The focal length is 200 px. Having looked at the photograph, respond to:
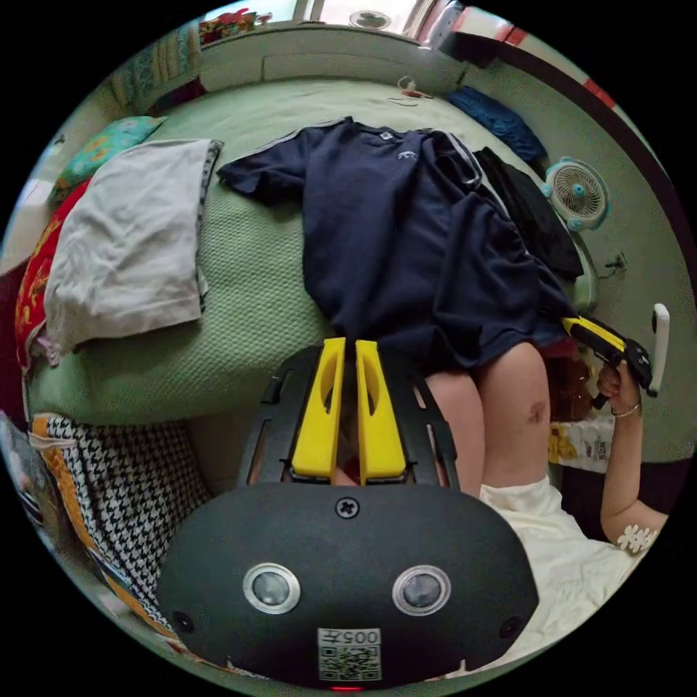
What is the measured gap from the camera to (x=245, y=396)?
0.26 metres

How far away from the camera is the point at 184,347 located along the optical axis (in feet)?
0.72

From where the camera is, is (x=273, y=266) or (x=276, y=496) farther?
(x=273, y=266)

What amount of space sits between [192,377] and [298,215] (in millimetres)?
277

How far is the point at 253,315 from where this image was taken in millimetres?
244

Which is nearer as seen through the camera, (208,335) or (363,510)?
(363,510)

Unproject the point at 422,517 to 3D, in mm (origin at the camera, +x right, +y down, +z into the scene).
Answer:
(20, 46, 44)

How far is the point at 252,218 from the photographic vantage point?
249 mm

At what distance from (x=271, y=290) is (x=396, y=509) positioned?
0.27 metres

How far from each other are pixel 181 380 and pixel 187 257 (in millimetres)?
165

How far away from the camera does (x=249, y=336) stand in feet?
0.79

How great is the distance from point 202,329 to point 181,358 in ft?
0.17

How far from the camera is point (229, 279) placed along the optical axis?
0.793 feet

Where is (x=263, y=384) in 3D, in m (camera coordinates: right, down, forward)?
(-0.119, 0.042, 0.260)

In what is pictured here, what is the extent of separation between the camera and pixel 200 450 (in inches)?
22.80

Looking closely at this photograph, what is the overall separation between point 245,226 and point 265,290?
4.57 inches

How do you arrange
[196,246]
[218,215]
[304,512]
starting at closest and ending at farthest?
[304,512] → [196,246] → [218,215]

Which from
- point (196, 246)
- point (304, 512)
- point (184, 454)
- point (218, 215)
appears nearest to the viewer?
point (304, 512)

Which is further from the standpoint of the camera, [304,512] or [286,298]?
[286,298]

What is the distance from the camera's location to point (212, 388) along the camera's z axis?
0.792 ft

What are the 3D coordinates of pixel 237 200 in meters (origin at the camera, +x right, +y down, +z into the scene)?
(-0.185, -0.247, 0.243)

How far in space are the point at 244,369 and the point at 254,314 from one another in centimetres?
7.3

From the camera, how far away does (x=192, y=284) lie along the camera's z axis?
202mm
